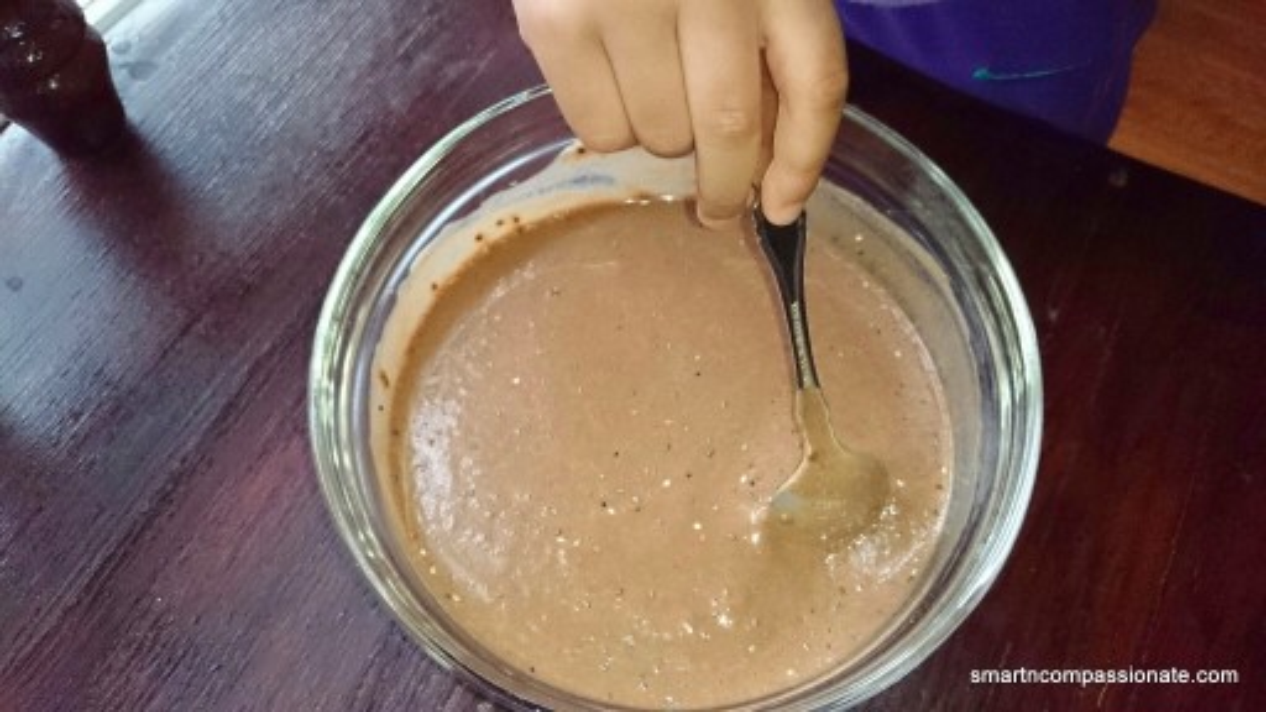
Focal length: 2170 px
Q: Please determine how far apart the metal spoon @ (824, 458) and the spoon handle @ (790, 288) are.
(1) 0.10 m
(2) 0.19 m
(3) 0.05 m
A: (3) 0.05 m
